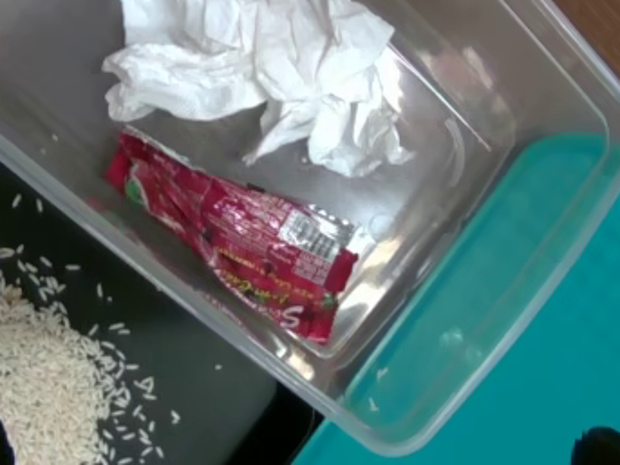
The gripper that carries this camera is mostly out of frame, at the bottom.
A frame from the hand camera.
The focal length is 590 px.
Prompt: How much should the claw move across and up or down to aim at the white napkin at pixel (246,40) in cm? A rough figure will do.
Response: left by 2 cm / up by 4 cm

Prompt: What's the remaining forward stroke to the white napkin in cm? A rough figure will do.
Response: about 20 cm

Prompt: How far is the red wrapper in front of your fingers, counting only the gripper's forward direction in cm? A rough figure will do.
Response: about 20 cm

